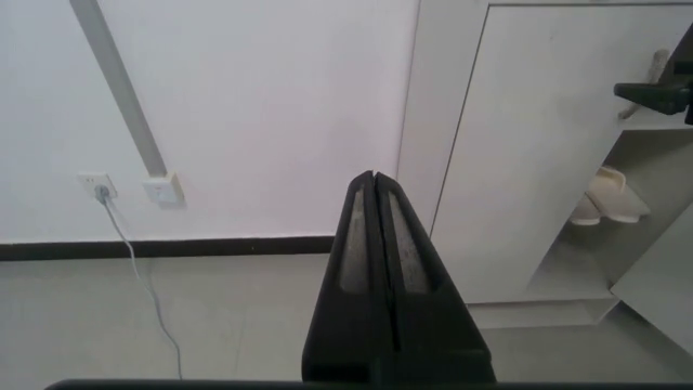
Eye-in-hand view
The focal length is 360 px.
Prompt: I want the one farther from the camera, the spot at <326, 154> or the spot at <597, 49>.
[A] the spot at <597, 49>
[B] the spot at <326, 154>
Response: B

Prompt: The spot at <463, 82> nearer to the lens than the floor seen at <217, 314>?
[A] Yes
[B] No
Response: A

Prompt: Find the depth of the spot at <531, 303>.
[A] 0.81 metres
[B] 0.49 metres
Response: A

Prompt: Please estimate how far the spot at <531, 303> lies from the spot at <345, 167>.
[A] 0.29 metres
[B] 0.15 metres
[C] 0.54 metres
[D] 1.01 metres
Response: C

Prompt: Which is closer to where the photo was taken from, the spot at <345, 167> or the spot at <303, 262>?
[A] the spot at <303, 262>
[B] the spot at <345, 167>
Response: B

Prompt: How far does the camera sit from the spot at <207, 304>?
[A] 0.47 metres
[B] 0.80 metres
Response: B

